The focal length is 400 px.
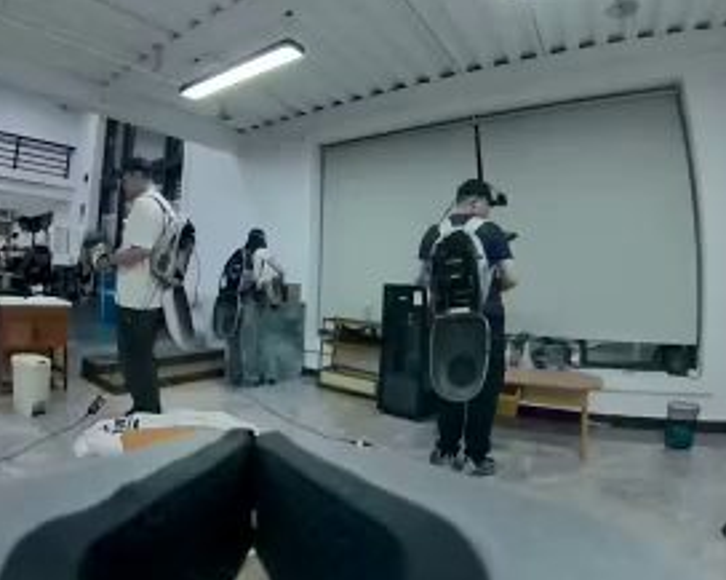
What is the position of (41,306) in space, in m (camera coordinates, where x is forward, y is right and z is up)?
(2.802, -2.744, -0.232)

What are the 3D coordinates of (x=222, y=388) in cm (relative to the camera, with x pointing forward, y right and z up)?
(373.7, -130.7, -98.8)

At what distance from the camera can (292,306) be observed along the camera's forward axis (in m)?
4.276

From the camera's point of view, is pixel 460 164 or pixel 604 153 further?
pixel 460 164

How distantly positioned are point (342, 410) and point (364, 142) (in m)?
2.772

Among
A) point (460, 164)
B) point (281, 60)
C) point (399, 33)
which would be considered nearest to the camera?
point (281, 60)

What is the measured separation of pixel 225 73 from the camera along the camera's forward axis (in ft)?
8.548

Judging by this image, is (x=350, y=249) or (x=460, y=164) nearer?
(x=460, y=164)

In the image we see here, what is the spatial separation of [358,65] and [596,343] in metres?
3.119

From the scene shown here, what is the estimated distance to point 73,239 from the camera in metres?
4.842

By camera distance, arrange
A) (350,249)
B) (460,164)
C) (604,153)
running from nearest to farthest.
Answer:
(604,153) < (460,164) < (350,249)

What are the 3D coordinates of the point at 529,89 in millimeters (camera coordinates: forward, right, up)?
(3329, 1538, 1677)

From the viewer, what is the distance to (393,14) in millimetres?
2564

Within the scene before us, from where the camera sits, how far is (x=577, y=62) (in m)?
3.109

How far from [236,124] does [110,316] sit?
318.2cm

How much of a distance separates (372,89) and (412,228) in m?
1.461

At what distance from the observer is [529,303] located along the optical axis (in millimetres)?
3654

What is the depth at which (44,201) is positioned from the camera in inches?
180.61

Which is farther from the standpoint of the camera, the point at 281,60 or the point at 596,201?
the point at 596,201

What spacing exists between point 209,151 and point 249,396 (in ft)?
11.634

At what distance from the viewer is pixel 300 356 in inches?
174.47

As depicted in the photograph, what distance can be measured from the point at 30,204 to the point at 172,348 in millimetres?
3272

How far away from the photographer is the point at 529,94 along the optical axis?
3.347m
